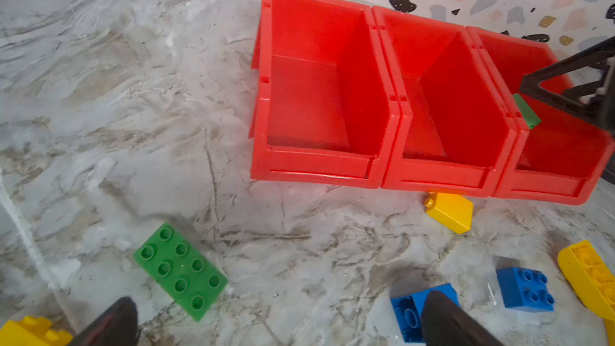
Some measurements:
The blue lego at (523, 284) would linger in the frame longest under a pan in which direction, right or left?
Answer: Right
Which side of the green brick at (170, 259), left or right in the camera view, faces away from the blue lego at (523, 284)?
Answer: Left
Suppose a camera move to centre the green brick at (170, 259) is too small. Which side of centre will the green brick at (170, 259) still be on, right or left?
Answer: Left
